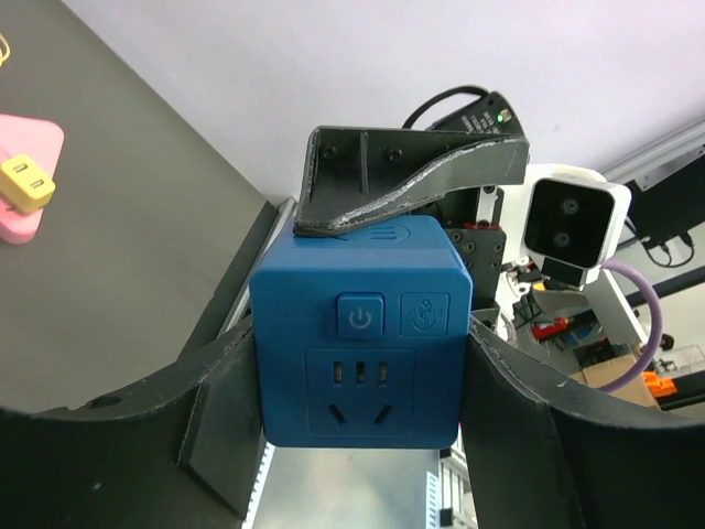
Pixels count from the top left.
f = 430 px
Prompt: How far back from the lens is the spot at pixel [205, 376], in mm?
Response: Roughly 88 mm

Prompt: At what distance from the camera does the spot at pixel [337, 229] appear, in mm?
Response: Roughly 137 mm

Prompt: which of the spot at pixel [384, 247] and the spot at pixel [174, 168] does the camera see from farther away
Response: The spot at pixel [174, 168]

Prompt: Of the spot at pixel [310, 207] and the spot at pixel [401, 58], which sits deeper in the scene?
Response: The spot at pixel [401, 58]

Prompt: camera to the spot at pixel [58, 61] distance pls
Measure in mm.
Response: Roughly 567 mm

